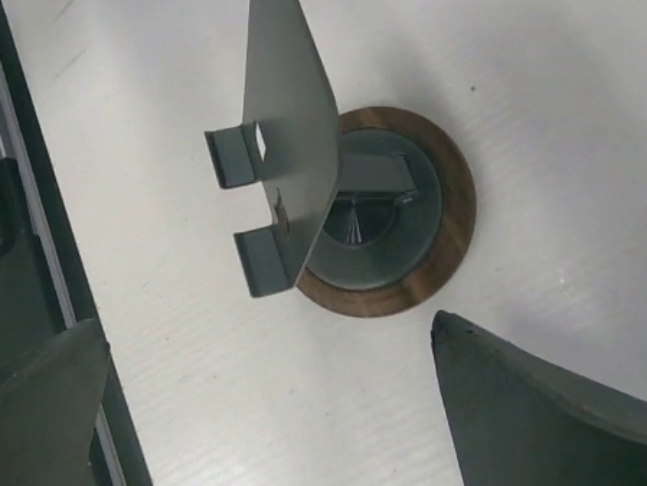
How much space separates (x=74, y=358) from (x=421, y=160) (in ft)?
0.54

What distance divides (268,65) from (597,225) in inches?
5.34

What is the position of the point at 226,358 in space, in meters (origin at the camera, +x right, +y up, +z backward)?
(-0.049, -0.058, -0.278)

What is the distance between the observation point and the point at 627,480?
0.07m

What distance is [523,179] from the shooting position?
0.23 meters

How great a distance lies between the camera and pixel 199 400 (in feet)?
0.93

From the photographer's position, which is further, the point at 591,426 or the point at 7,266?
the point at 7,266

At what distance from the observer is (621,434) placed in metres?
0.07

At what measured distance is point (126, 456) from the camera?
0.30 m

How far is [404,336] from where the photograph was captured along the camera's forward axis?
242 mm

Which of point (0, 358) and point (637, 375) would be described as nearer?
point (637, 375)

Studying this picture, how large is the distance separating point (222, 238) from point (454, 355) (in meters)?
0.18

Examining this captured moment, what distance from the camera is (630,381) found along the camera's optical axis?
0.673 feet

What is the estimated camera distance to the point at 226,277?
0.28 m

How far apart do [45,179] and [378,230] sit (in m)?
0.25

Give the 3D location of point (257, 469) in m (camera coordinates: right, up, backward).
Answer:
(-0.032, -0.108, -0.263)

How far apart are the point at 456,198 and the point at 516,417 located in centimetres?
14.3

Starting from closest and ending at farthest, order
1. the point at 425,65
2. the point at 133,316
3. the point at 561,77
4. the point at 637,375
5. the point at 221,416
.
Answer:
the point at 637,375, the point at 561,77, the point at 425,65, the point at 221,416, the point at 133,316

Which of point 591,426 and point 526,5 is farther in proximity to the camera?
point 526,5

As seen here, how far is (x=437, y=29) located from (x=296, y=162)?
133mm

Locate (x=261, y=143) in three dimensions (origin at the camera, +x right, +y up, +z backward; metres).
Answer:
(-0.023, 0.037, -0.211)

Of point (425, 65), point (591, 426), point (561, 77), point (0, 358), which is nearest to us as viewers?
point (591, 426)

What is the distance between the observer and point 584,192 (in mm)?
220
